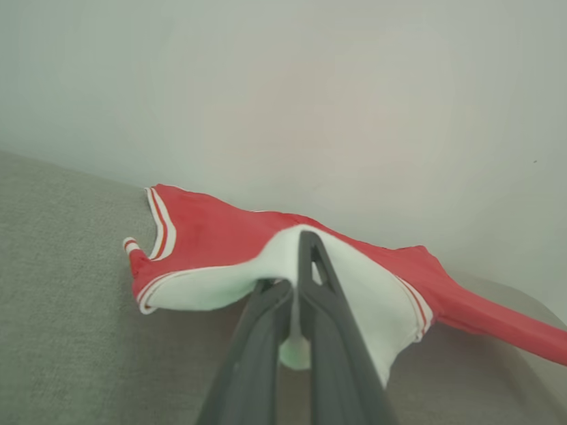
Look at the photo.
- Please tell me the depth of the surface at (512,415) as seen from the camera. Report lengths in centimeters.
= 28.0
- Could you work out the distance between the surface at (531,219) and the pale wall located at (332,76)? Report lengths in centimeters.
= 55.6
- Estimate the camera's range to the surface at (122,159). Report lengths in centimeters.
= 46.1
- In this image, which is closer: the surface at (277,22) or the surface at (82,341)?
= surface at (82,341)
- In this photo, does the pale wall located at (332,76) lie less than 30 cm from the point the shot was taken from?
= No.
- How far off is the surface at (277,22) from the surface at (122,159)? Report lengths in centimeters.
= 27.2
- From where this photo was taken, how far away is the surface at (531,219)? Report lengths in centimeters.
= 68.5
